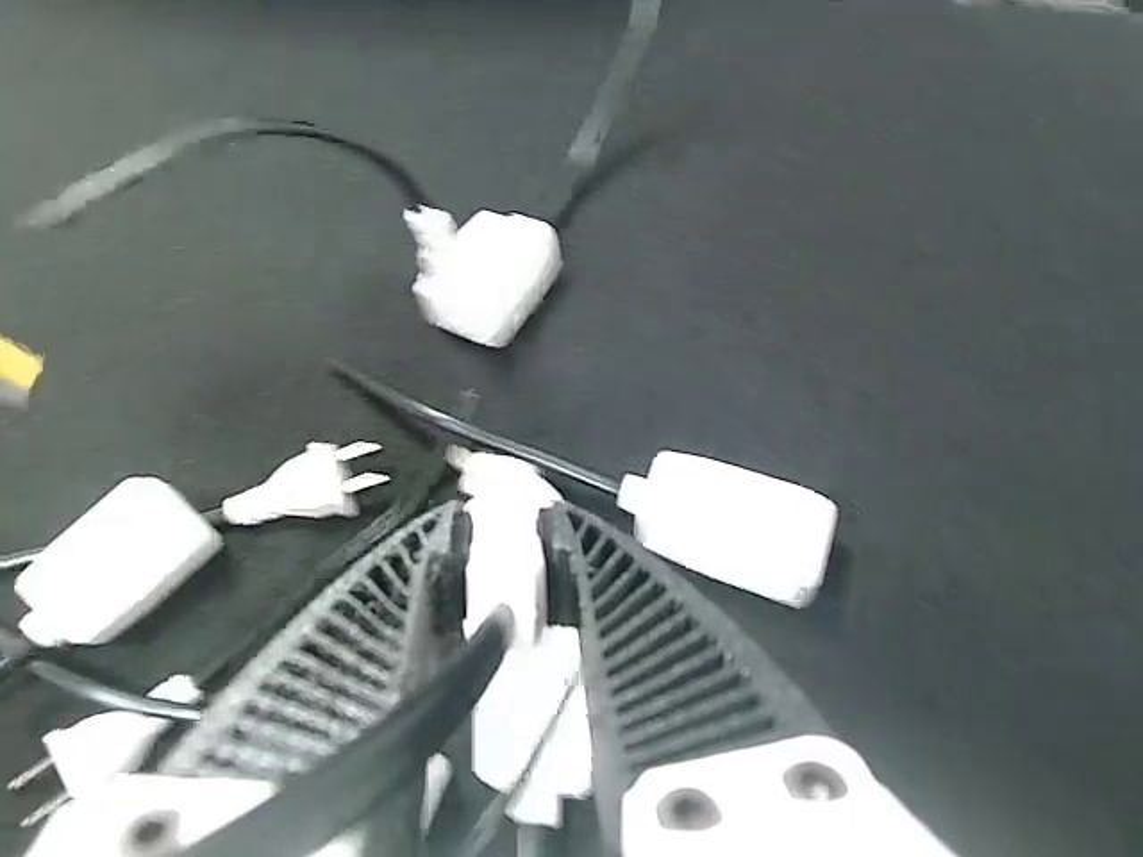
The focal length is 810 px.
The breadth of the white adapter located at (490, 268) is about 4.9 centimetres.
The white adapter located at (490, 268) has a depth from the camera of 29.0 centimetres.
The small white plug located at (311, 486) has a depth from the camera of 26.6 centimetres.
